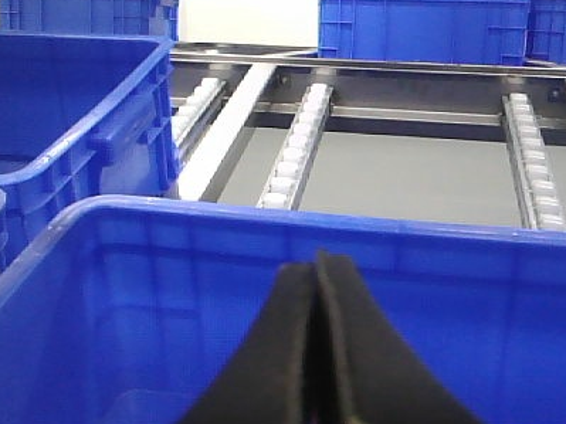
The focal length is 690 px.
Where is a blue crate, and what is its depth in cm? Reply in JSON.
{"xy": [453, 24], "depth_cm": 131.4}
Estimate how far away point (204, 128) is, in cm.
96.5
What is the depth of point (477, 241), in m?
0.404
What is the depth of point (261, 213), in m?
0.430
